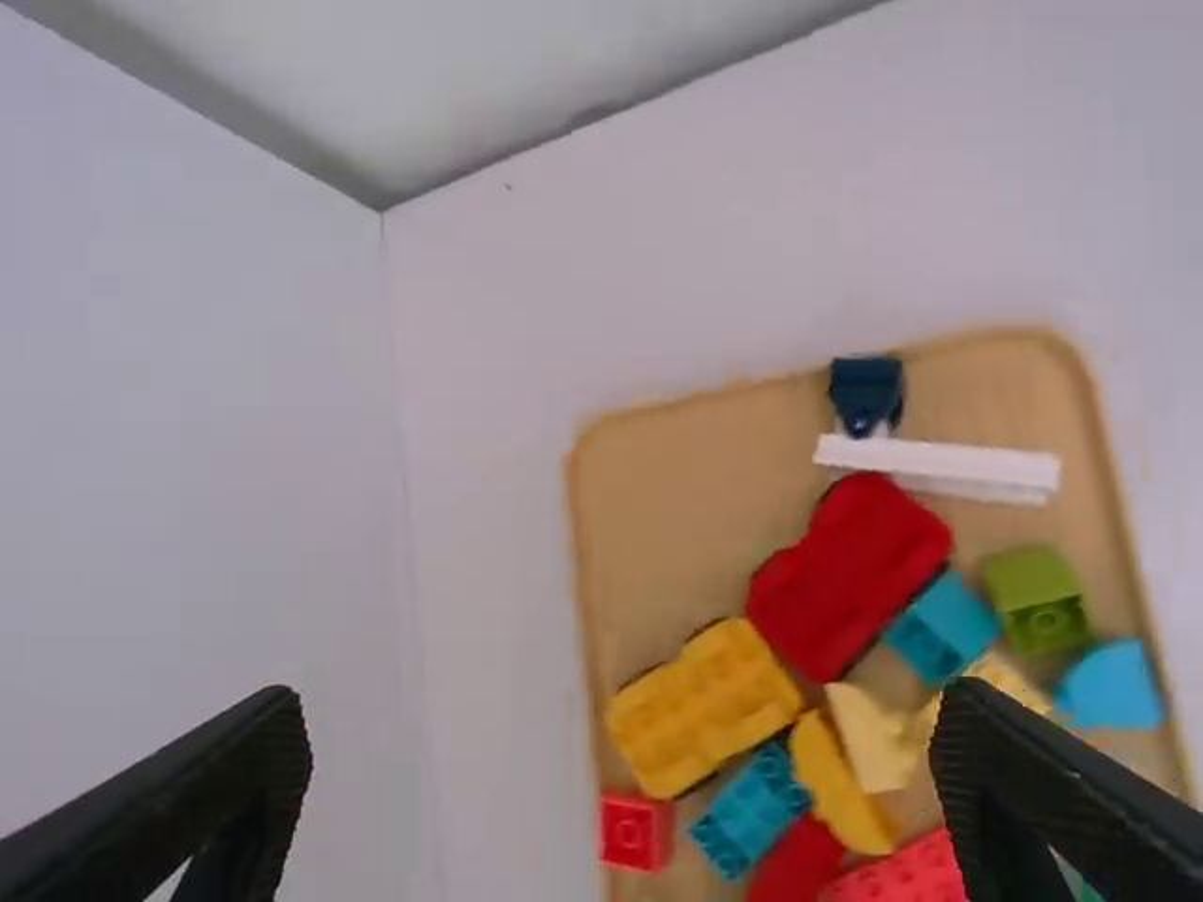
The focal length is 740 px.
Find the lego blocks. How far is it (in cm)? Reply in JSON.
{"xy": [705, 709], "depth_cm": 35.8}
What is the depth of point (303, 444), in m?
0.430
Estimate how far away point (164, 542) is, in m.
0.340
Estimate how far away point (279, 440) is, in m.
0.415
